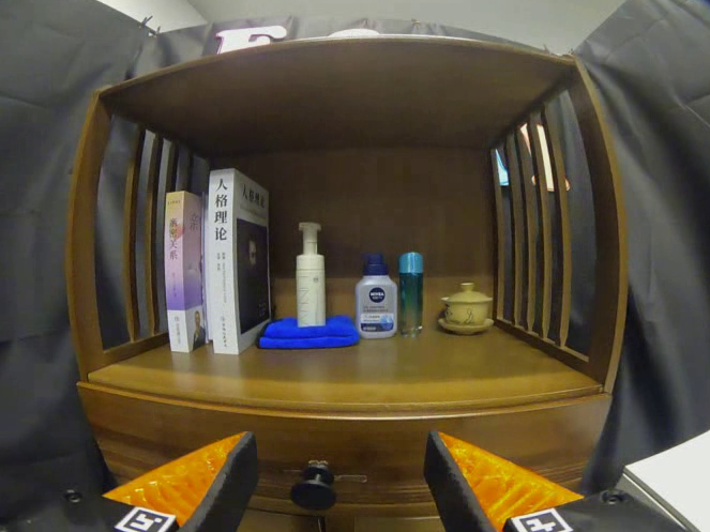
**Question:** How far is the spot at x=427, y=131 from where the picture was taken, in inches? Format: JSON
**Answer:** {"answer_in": 20.3}

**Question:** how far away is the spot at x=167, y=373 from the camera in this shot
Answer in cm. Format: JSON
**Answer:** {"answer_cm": 31.0}

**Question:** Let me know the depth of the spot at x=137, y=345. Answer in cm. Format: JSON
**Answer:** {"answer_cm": 37.2}

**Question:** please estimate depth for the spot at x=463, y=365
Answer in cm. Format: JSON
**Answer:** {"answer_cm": 34.1}

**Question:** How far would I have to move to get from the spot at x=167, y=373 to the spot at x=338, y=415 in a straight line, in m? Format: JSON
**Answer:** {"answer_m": 0.196}

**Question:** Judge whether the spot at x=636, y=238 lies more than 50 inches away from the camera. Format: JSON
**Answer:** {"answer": false}

